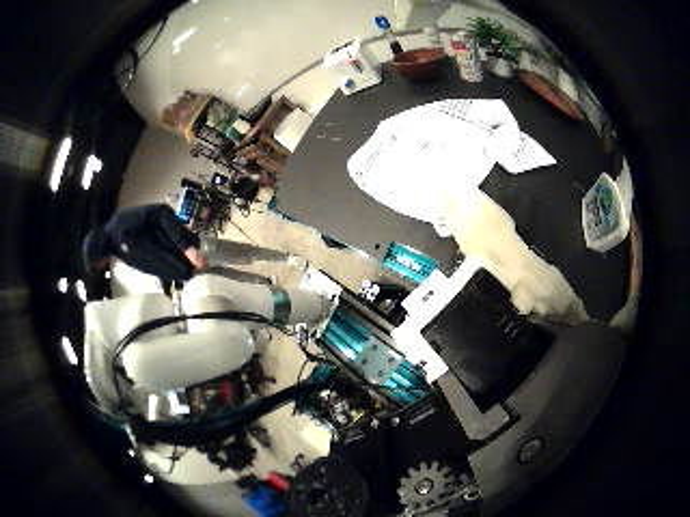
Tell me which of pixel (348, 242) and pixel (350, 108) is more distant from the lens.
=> pixel (350, 108)
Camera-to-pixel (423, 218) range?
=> Roughly 25.1 cm.
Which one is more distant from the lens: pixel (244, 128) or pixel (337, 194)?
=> Pixel (244, 128) sits farther back.
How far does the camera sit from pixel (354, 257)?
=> Roughly 128.9 cm.
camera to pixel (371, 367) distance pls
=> I'd say 33.4 cm.
